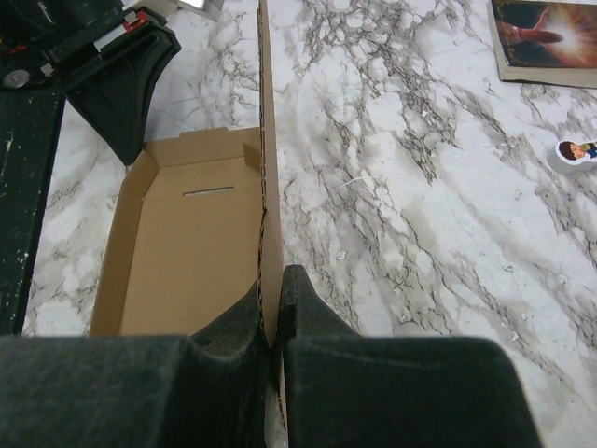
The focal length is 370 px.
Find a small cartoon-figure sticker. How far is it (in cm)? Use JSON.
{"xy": [571, 158], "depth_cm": 35.0}
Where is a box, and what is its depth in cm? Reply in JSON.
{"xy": [196, 237], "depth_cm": 32.2}
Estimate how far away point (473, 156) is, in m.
0.371
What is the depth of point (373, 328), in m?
0.296
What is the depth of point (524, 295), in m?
0.305
